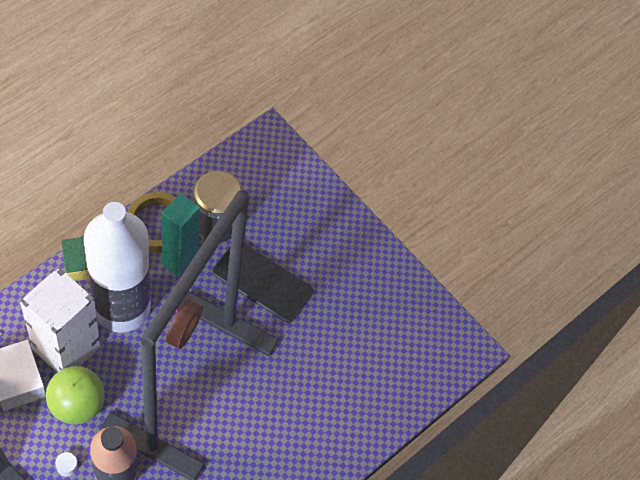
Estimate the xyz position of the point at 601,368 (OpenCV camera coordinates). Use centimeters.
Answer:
(62.9, 28.7, 286.5)

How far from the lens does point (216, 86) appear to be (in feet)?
10.146

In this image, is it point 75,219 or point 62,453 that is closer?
point 62,453

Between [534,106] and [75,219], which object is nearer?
[75,219]

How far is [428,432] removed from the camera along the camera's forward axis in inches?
108.45

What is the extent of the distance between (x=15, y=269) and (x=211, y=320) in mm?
992

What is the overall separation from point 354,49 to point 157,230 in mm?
1276

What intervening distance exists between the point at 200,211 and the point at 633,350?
1.316 m

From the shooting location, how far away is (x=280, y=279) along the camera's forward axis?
6.623 feet

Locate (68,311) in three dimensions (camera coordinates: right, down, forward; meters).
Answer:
(-0.347, 0.099, 1.769)

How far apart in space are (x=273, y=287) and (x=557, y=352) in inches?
27.13

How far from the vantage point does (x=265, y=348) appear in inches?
77.15

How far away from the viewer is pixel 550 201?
304.6 centimetres

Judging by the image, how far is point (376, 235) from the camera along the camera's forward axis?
2.081 m

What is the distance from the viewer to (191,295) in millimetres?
1986

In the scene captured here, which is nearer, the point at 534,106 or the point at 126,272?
the point at 126,272

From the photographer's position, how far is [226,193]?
196.2 cm
